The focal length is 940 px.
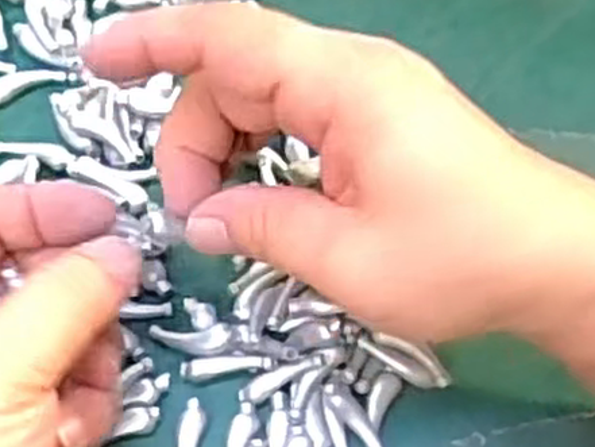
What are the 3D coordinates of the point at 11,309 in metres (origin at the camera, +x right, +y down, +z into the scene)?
(-0.067, 0.020, 0.218)

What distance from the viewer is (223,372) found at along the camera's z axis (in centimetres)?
28.9

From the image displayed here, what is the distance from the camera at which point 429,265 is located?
0.730ft

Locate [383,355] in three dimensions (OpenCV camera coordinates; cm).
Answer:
(2.7, 4.1, 28.8)

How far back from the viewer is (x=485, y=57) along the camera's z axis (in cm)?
35.2

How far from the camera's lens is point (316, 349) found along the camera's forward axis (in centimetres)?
28.5

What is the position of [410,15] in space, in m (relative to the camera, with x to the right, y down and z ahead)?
(0.042, -0.077, 0.363)

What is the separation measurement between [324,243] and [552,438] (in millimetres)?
108

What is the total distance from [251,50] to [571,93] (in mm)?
162

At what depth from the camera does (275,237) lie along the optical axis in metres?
0.243

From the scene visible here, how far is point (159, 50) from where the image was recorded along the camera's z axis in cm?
23.5

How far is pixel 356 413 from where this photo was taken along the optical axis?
276 millimetres

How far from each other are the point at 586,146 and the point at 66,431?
204mm

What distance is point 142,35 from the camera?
0.771ft

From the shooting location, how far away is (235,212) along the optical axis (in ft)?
0.824

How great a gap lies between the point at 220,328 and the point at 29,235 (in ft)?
0.222
